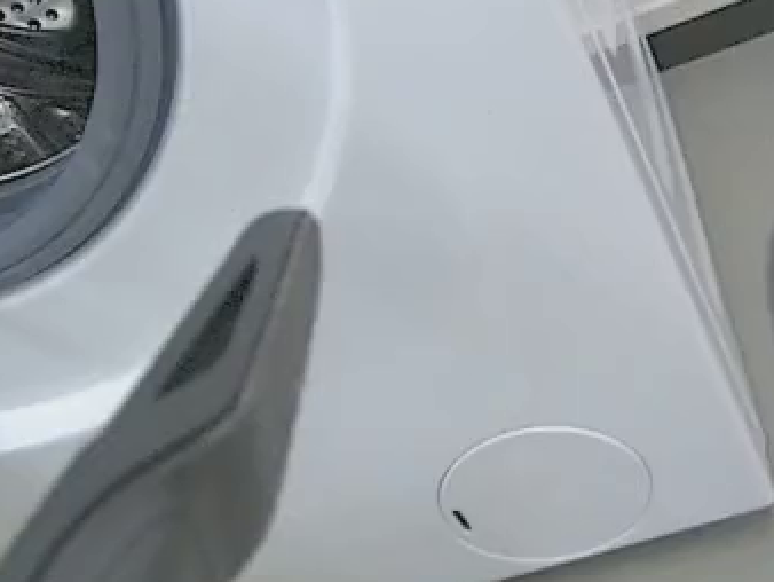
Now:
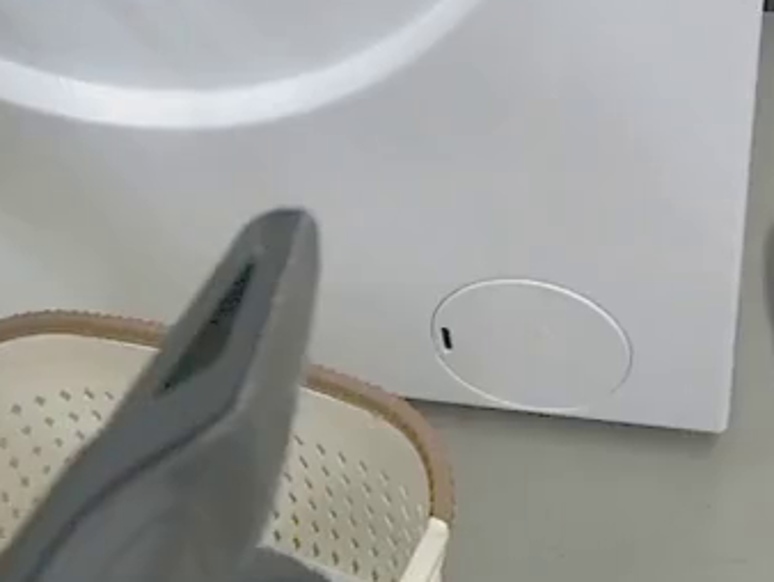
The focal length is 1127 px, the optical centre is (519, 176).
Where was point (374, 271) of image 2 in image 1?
[364, 481]
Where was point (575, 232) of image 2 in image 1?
[532, 366]
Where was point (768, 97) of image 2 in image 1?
[693, 150]
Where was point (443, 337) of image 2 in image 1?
[458, 520]
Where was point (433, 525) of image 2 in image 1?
out of view
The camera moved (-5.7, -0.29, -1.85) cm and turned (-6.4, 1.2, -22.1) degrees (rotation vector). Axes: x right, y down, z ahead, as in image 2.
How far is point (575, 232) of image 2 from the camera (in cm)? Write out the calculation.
Match in image 1: (532, 366)
Lens distortion: small
Corrected for the turn = (532, 366) rotated by (6.4, -1.2, 22.1) degrees = (461, 228)
Parallax in x = 461 - 575 = -114 px
Pixels from centre = 461 - 519 = -58 px
Depth = (focal length * move right - pixels from centre * move ahead) / parallax = (1127 * (-5.7) - (-58) * (-1.85)) / (-114) = (-6423.9 - 107.3) / (-114) = -6531.2 / (-114) = 57.3 cm
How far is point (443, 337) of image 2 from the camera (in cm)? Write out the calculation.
Match in image 1: (458, 520)
Lens distortion: small
Corrected for the turn = (458, 520) rotated by (6.4, -1.2, 22.1) degrees = (338, 339)
Parallax in x = 338 - 443 = -105 px
Pixels from centre = 338 - 519 = -181 px
Depth = (focal length * move right - pixels from centre * move ahead) / parallax = (1127 * (-5.7) - (-181) * (-1.85)) / (-105) = (-6423.9 - 334.85) / (-105) = -6758.75 / (-105) = 64.4 cm
